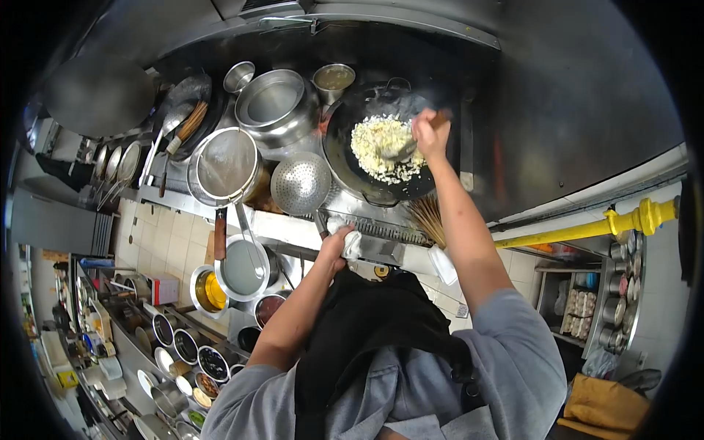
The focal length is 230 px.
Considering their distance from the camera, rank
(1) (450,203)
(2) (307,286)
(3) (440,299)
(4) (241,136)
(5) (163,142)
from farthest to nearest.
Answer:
(3) (440,299) > (5) (163,142) > (4) (241,136) > (2) (307,286) > (1) (450,203)

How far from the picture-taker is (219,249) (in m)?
0.570

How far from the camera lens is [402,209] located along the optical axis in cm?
82.2

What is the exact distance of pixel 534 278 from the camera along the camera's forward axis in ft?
4.298

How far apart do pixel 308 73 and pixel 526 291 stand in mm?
2005

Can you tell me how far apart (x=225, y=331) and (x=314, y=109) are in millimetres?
1579

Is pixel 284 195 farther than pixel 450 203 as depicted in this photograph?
Yes

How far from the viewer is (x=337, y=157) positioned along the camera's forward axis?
74.6cm

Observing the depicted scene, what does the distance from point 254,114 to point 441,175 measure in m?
0.831

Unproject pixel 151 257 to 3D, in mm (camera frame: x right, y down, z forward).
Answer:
(-2016, 291, 1566)

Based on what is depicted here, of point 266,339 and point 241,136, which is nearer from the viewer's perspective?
point 266,339

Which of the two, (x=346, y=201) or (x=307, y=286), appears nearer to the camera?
(x=307, y=286)

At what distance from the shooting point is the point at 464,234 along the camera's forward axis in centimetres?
39.7

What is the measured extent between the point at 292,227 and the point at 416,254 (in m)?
0.431

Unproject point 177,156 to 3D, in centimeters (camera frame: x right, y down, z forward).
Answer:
(-84.0, -34.9, 79.9)

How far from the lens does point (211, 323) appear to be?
1442 millimetres

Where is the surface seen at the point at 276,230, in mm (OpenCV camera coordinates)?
(-268, 5, 762)

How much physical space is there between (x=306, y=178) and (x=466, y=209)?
608mm

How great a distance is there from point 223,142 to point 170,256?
5.292 feet

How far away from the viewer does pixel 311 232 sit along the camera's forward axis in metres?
0.762

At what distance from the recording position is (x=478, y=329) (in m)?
0.263

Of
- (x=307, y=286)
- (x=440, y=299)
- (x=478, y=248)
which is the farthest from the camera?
(x=440, y=299)

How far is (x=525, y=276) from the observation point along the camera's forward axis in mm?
1345
